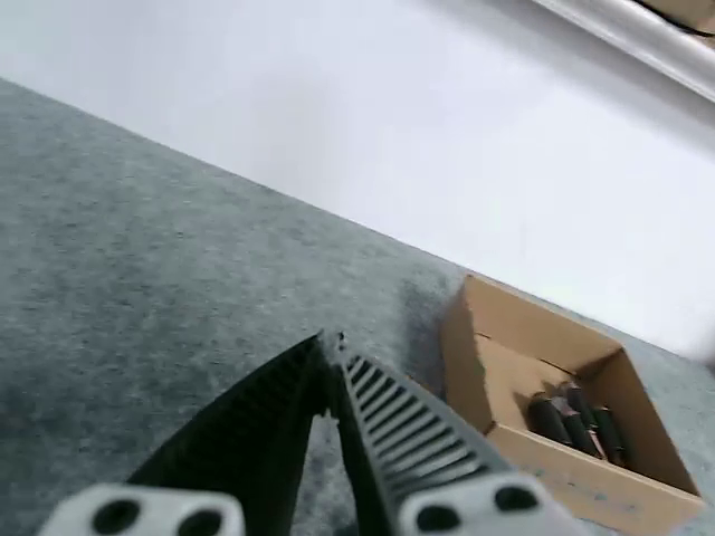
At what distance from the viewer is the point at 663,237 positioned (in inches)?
19.82

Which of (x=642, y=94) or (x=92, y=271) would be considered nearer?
(x=92, y=271)

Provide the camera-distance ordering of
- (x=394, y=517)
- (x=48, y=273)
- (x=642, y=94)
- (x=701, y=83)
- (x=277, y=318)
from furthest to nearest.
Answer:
(x=642, y=94) > (x=701, y=83) > (x=277, y=318) > (x=48, y=273) > (x=394, y=517)

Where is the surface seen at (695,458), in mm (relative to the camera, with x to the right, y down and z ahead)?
(291, 165, 432)

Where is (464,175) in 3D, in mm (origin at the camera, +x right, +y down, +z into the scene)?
(100, -86, 473)

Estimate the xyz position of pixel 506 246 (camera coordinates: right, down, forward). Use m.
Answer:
(0.152, -0.021, 0.514)

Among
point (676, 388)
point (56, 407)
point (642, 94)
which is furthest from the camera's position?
point (676, 388)

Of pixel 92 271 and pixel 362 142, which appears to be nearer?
pixel 92 271

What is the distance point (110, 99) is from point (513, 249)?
40.4 cm

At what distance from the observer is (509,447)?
0.953 feet

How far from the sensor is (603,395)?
42.4 cm

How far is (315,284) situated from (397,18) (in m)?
0.22

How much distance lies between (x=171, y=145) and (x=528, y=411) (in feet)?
1.25

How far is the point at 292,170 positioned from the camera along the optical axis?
0.47 meters

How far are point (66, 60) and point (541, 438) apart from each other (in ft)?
1.52

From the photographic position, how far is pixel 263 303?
354 millimetres

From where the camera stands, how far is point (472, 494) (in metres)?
0.07

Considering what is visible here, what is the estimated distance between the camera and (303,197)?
1.602 ft

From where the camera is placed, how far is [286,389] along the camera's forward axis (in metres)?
0.11

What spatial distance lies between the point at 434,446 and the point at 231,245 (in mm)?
324

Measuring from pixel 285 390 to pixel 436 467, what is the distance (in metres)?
0.04

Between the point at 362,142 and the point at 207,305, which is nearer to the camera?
the point at 207,305

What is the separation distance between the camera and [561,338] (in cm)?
42.8
